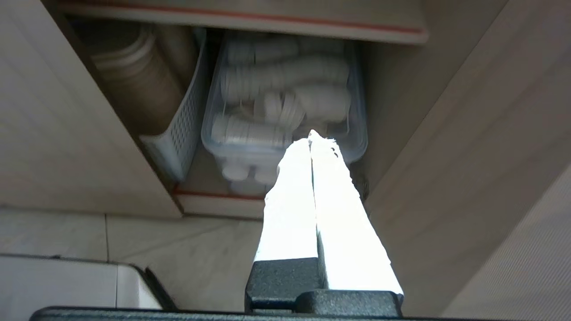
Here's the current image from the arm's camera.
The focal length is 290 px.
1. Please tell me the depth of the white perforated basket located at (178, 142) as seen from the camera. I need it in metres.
Somewhere near 0.600 metres.
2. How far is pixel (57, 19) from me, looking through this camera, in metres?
0.255 metres, roughly.
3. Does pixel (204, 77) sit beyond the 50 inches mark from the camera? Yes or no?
No.
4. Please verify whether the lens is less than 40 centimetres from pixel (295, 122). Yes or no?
No.
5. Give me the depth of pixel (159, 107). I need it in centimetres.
I'd estimate 55.6 centimetres.
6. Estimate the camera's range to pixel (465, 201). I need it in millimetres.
Pixel (465, 201) sits about 287 millimetres away.
